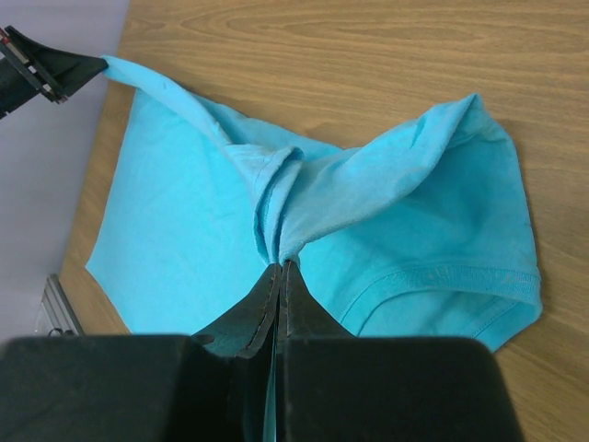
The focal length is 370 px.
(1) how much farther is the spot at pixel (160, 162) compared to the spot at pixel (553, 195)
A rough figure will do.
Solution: 12 inches
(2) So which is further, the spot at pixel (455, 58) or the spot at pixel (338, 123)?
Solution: the spot at pixel (338, 123)
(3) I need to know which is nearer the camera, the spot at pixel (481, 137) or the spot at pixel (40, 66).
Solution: the spot at pixel (481, 137)
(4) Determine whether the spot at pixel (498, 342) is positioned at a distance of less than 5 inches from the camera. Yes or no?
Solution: no
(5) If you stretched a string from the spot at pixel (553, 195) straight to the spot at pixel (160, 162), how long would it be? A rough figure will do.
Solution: 19 inches
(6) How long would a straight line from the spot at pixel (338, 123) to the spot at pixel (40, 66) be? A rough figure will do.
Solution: 18 inches
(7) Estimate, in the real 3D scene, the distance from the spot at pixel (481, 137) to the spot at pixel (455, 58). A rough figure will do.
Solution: 3 inches
